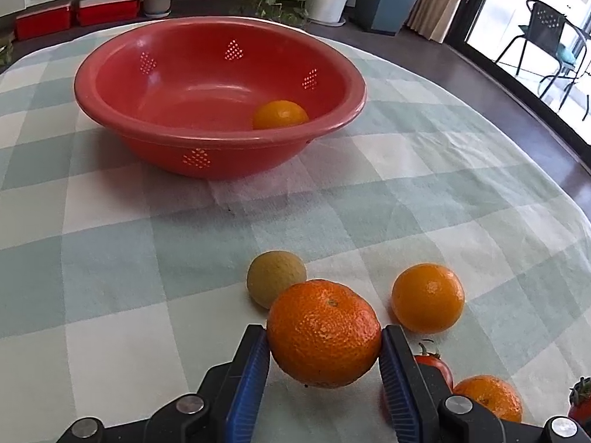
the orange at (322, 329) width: 0.04 m
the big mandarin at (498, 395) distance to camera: 0.14 m
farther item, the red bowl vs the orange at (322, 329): The red bowl
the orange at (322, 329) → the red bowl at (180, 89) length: 0.25 m
